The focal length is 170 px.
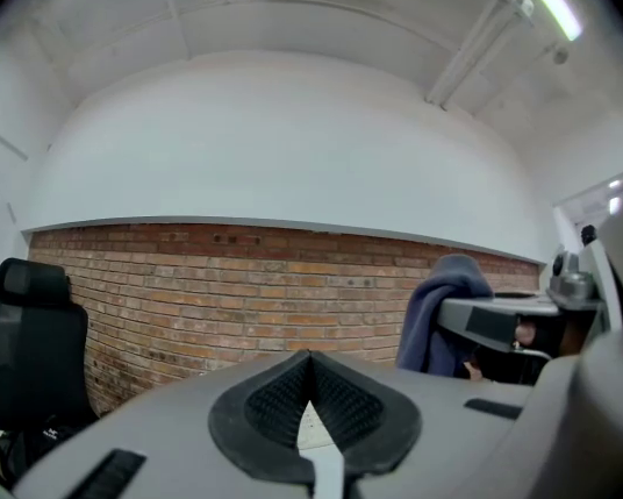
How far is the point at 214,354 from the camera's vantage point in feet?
2.125

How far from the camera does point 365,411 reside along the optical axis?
0.179ft

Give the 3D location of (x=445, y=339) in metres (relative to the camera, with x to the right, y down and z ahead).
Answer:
(0.114, 0.073, 0.116)

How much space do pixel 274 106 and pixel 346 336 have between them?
4.131 ft

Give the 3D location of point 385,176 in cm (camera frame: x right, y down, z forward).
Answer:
(36.2, -36.5, 80.6)

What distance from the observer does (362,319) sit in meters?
0.777

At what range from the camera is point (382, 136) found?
867mm

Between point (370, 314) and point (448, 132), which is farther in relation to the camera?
point (448, 132)

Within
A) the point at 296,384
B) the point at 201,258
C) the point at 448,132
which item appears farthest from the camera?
the point at 448,132

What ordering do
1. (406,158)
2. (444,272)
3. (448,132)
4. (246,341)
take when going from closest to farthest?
1. (444,272)
2. (246,341)
3. (406,158)
4. (448,132)

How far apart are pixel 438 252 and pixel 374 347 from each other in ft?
2.223

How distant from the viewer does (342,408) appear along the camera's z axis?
0.222 feet

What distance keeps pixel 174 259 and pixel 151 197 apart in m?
0.321

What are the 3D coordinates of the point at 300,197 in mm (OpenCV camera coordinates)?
(-46, -219, 721)

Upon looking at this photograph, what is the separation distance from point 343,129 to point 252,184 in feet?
1.852

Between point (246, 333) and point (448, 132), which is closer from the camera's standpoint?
point (246, 333)

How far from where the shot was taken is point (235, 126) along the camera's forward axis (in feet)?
2.524

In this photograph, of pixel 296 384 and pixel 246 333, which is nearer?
pixel 296 384

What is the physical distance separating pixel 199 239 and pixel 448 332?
3.069 ft

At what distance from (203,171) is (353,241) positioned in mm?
784

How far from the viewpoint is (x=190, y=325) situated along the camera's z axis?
0.664 meters

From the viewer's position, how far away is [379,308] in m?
0.801

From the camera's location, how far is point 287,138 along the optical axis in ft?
2.563
